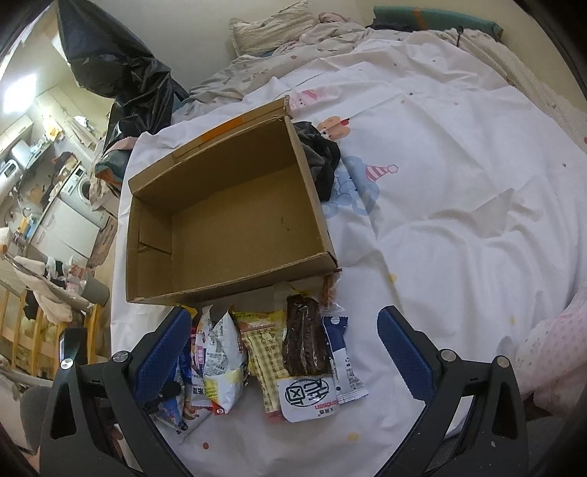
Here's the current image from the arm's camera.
measured depth of the brown cake pack seen at (304, 337):
20.9 cm
direct distance the silver-white bag seen at (219, 360)–the empty open box seen at (234, 228):
20.7 cm
camera depth of the silver-white bag seen at (219, 360):
18.9 cm
the empty open box seen at (234, 228) camera range:
34.5 cm
